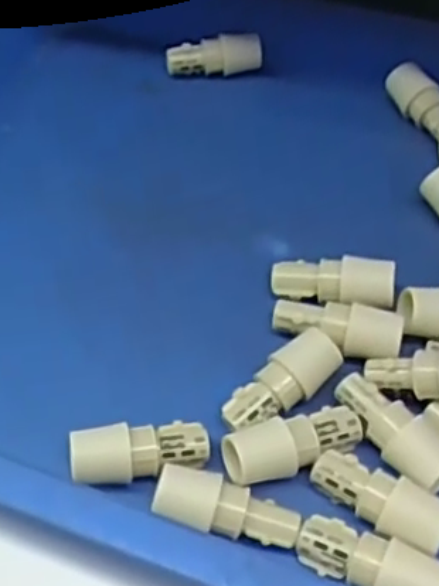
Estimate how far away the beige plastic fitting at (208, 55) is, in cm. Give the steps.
Endpoints: (165, 56), (262, 54)
Actual span: about 5.7 cm
Span in the image = sqrt((262 - 165)^2 + (56 - 54)^2) = 97 px
Focal length: about 830 px
Distance = focal length * actual span / span in the image = 830 * 5.7 / 97 = 48.8 cm
